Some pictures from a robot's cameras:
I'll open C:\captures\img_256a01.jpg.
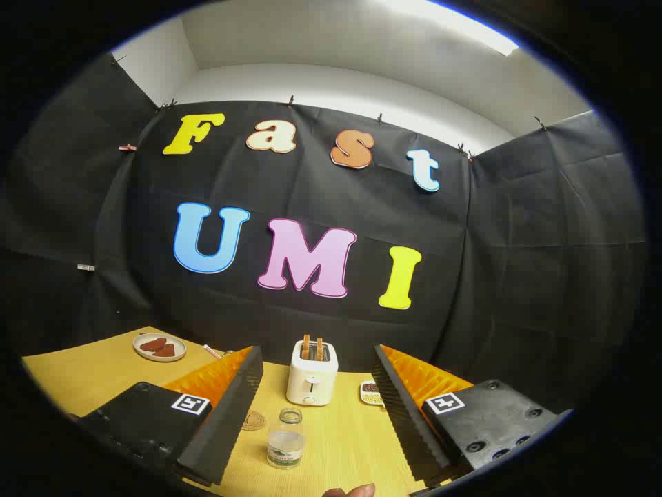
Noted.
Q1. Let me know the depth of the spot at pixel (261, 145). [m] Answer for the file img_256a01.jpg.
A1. 0.877 meters.

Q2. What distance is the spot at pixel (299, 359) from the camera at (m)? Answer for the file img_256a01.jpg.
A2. 0.478 meters.

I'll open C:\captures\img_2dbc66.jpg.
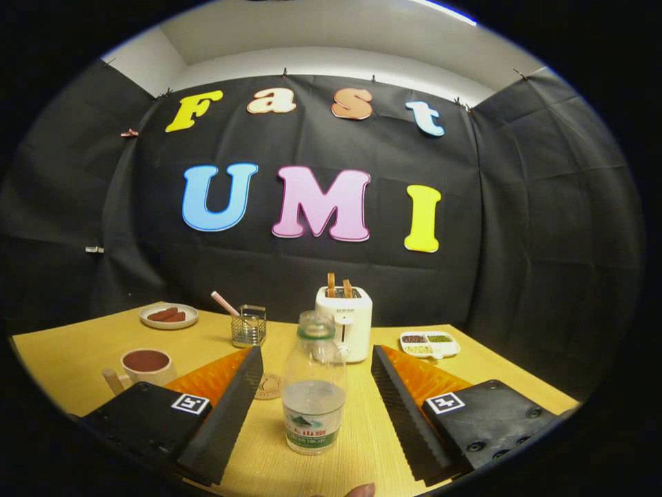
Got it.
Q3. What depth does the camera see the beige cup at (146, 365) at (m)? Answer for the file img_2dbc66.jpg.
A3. 0.188 meters.

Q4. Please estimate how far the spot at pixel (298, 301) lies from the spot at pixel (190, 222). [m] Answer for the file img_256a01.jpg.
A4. 0.558 meters.

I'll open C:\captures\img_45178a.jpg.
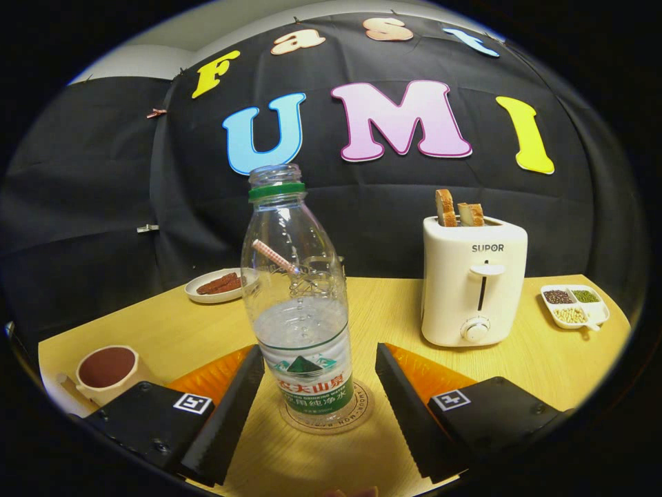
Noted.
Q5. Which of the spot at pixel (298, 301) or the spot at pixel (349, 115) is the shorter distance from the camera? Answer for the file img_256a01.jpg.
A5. The spot at pixel (298, 301).

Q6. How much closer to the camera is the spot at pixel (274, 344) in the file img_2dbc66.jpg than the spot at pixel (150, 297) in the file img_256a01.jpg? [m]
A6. 0.248 meters.

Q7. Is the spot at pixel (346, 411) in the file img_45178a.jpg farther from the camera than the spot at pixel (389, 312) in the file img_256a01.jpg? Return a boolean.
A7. False

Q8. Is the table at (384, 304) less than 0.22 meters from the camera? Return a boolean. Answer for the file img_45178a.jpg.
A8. False

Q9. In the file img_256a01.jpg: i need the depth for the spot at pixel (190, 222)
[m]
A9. 0.772 meters.

